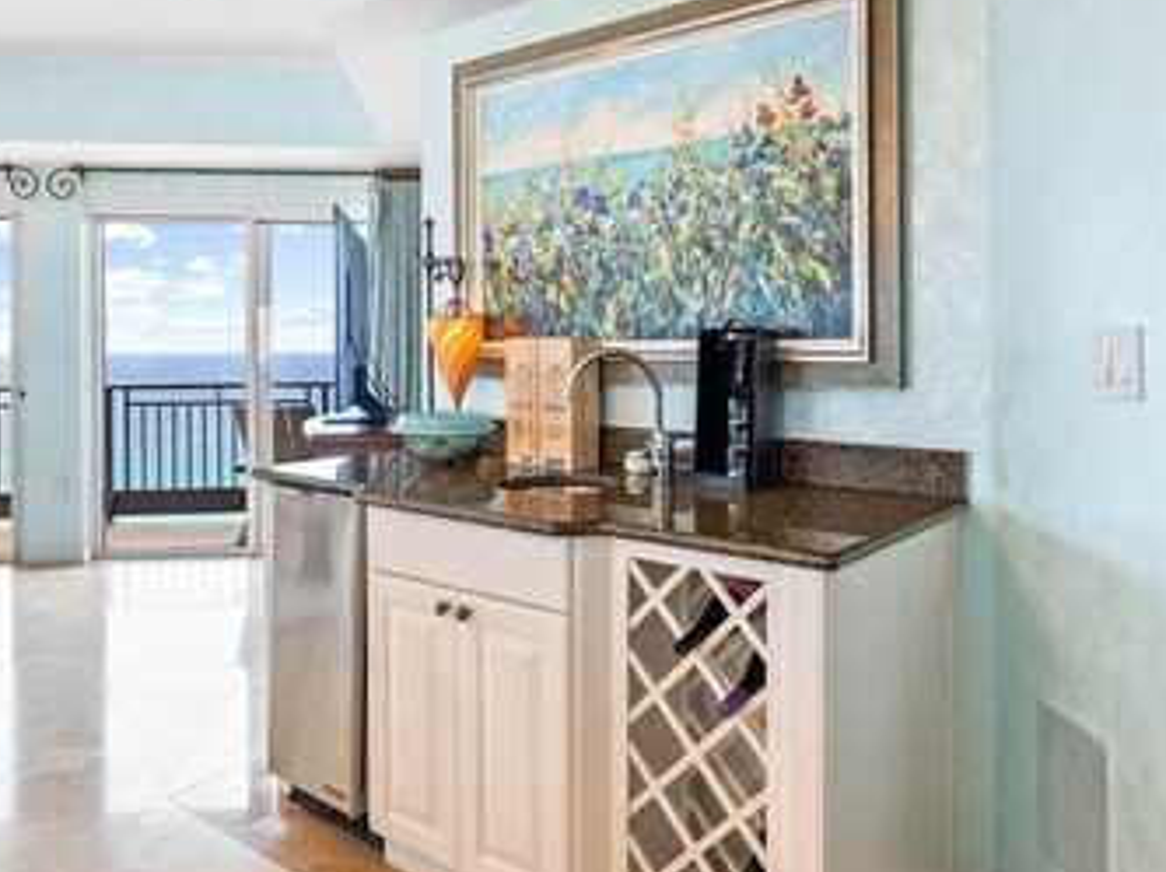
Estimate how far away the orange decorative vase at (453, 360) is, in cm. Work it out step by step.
Endpoints: (456, 312), (456, 409)
True size: about 29.8 cm
Size in the image = 409 - 312 = 97 px
Focal length: about 970 px
Depth = focal length * true size / size in the image = 970 * 29.8 / 97 = 298.0 cm
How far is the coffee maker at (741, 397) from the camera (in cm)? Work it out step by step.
Endpoints: (734, 324), (734, 488)
True size: about 38.5 cm
Size in the image = 488 - 324 = 164 px
Depth = focal length * true size / size in the image = 970 * 38.5 / 164 = 227.7 cm
